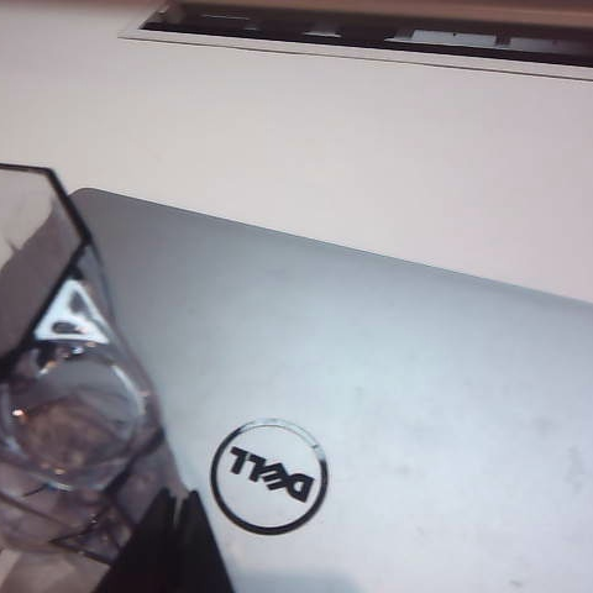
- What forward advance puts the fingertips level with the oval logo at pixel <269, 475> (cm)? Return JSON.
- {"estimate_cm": 7.1}
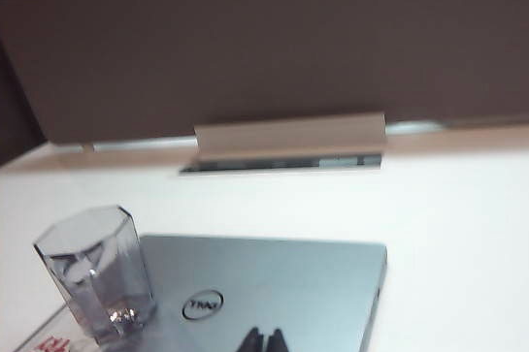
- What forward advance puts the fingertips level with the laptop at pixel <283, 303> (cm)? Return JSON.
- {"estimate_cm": 22.7}
